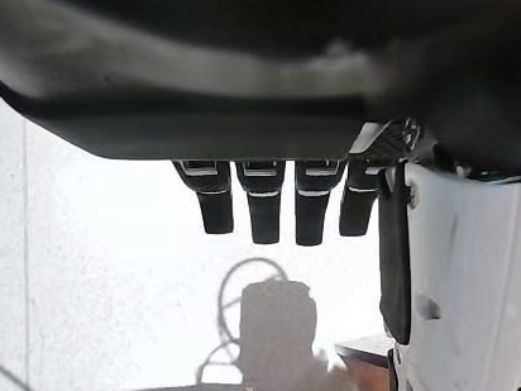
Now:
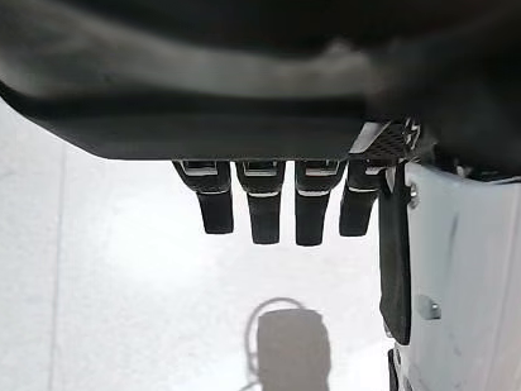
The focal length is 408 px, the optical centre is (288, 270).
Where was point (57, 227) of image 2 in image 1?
[23, 174]
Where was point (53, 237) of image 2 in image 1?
[19, 185]
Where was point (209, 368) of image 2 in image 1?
[196, 317]
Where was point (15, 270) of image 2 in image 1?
out of view
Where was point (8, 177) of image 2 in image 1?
out of view
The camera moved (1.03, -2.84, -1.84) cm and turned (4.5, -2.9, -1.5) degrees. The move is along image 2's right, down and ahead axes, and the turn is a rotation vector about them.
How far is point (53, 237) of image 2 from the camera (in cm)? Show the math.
Match in image 1: (19, 185)
Lens distortion: small
Corrected for the turn = (19, 185) rotated by (-4.5, 2.9, 1.5) degrees = (53, 214)
Parallax in y = 214 - 237 = -23 px
Pixels from centre = 214 - 270 = -56 px
Depth = (focal length * move down - pixels from centre * move ahead) / parallax = (408 * (-2.84) - (-56) * (-1.84)) / (-23) = (-1158.72 - 103.04) / (-23) = -1261.76 / (-23) = 54.9 cm
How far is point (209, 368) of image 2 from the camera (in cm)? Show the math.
Match in image 1: (196, 317)
Lens distortion: small
Corrected for the turn = (196, 317) rotated by (-4.5, 2.9, 1.5) degrees = (215, 347)
Parallax in y = 347 - 368 = -21 px
Pixels from centre = 347 - 270 = 77 px
Depth = (focal length * move down - pixels from centre * move ahead) / parallax = (408 * (-2.84) - 77 * (-1.84)) / (-21) = (-1158.72 - (-141.68)) / (-21) = -1017.04 / (-21) = 48.4 cm
